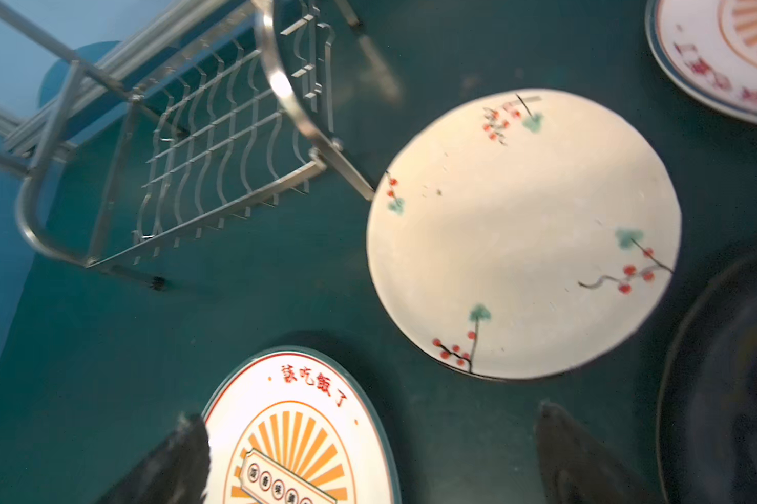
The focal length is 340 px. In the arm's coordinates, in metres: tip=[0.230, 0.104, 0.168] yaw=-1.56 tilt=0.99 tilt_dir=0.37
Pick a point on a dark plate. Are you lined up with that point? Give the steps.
Dark plate: pixel (755, 398)
Spot straight below the gripper: (479, 423)
Gap right in the image ≈ 0.133 m
Gap up in the image ≈ 0.013 m
Image right, in the arm's axes = (cos(yaw), sin(yaw)) = (cos(-1.56), sin(-1.56)) = (0.011, -1.000)
Image up, in the arm's axes = (-sin(yaw), cos(yaw)) = (1.000, 0.011)
Move = gap right * image right + gap up * image up = 0.133 * (0.011, -1.000) + 0.013 * (1.000, 0.011) = (0.014, -0.133) m
Target = tip + move = (0.230, 0.104) + (0.014, -0.133) = (0.244, -0.029) m
Length of the move = sqrt(0.014^2 + (-0.133)^2) = 0.134 m
Lined up (within 0.02 m)? 0.134 >= 0.02, so no
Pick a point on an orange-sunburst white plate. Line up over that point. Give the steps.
Orange-sunburst white plate: pixel (300, 503)
Spot straight below the gripper: (479, 423)
Gap right in the image ≈ -0.135 m
Gap up in the image ≈ -0.052 m
Image right, in the arm's axes = (cos(yaw), sin(yaw)) = (cos(-1.56), sin(-1.56)) = (0.011, -1.000)
Image up, in the arm's axes = (-sin(yaw), cos(yaw)) = (1.000, 0.011)
Move = gap right * image right + gap up * image up = -0.135 * (0.011, -1.000) + (-0.052) * (1.000, 0.011) = (-0.053, 0.134) m
Target = tip + move = (0.230, 0.104) + (-0.053, 0.134) = (0.177, 0.238) m
Length of the move = sqrt((-0.053)^2 + 0.134^2) = 0.144 m
Already lined up (within 0.02 m)? 0.144 >= 0.02, so no
